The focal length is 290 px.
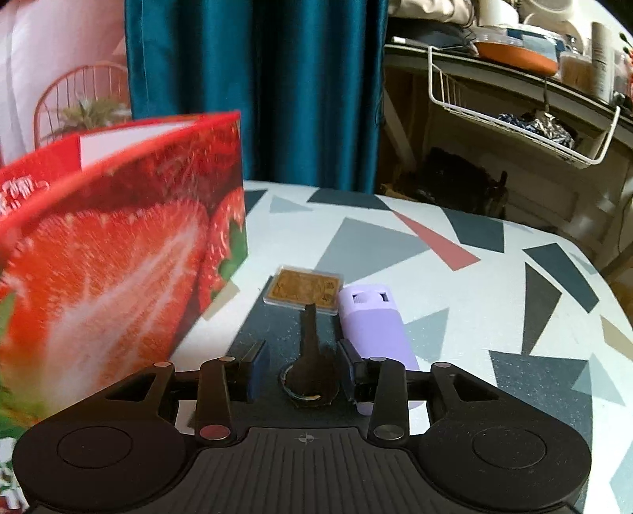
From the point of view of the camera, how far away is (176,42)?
0.308 meters

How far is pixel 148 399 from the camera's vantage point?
0.065 meters

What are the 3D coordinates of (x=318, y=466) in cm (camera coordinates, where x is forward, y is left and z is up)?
(4.7, -0.3, -3.5)

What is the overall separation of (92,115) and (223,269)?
944mm

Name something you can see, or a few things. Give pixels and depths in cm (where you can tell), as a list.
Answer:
- clear case (304, 290)
- teal curtain (257, 79): 39.1 cm
- white wire basket (513, 130)
- dark key (311, 356): 18.3 cm
- lilac power bank (376, 328): 17.7 cm

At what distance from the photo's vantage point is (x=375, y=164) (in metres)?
0.590

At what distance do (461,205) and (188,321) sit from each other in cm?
77.5

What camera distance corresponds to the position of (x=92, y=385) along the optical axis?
0.110 metres

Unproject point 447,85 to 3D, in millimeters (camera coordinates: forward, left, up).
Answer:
(431, -280, 368)

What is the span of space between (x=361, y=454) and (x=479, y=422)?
0.030 m

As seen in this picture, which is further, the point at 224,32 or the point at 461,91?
the point at 461,91

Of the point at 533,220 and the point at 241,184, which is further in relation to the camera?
the point at 533,220

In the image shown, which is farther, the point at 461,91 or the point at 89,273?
the point at 461,91

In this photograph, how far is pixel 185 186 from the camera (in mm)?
159

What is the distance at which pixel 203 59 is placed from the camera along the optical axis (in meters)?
0.325

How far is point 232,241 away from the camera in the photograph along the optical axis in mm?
236

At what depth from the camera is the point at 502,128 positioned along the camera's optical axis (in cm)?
36.5

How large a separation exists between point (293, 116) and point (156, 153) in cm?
36.0
